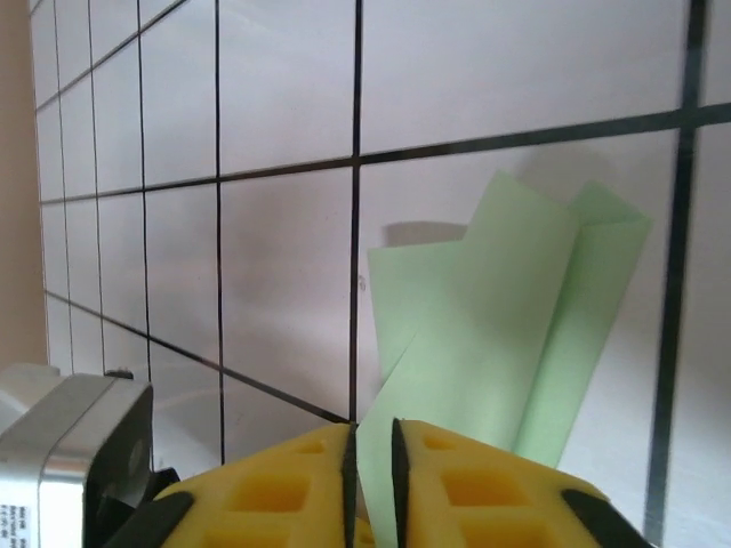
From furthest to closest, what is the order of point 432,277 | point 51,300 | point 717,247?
1. point 51,300
2. point 432,277
3. point 717,247

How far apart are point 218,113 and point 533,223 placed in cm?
17.7

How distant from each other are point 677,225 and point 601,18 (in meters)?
0.052

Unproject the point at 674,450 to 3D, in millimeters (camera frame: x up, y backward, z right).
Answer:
(-39, -101, 70)

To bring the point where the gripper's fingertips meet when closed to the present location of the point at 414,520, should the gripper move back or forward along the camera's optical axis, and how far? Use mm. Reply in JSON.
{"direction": "back", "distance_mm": 30}

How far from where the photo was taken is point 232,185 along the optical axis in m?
0.222

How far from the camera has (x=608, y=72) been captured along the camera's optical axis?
105 millimetres

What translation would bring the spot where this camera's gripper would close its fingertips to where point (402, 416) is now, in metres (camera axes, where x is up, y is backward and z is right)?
(-0.012, -0.060, 0.011)

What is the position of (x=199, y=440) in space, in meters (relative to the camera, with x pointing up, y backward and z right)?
(-0.095, -0.265, -0.098)

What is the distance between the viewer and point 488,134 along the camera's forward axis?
127mm

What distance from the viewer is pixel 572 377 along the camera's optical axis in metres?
0.115

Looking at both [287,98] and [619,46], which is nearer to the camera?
[619,46]

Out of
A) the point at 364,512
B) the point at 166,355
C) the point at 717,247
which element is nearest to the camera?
the point at 717,247

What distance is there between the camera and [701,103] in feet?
0.307

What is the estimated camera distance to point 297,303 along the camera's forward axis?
0.192 metres

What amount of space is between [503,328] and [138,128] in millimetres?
281

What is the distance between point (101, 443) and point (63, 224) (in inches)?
16.26

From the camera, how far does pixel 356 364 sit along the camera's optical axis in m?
0.170

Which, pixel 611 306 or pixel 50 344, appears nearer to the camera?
pixel 611 306

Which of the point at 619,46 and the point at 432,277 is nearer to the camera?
the point at 619,46

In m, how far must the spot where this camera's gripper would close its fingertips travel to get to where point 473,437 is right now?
0.053

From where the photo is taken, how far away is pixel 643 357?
10.4 cm

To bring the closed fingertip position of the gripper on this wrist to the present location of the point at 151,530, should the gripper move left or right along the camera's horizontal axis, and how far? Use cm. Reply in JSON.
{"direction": "left", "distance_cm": 2.9}

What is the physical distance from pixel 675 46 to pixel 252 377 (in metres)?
0.200

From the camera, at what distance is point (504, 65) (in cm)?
12.3

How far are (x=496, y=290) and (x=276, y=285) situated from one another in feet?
0.348

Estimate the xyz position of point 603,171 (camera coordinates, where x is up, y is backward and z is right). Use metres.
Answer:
(0.026, -0.107, 0.057)
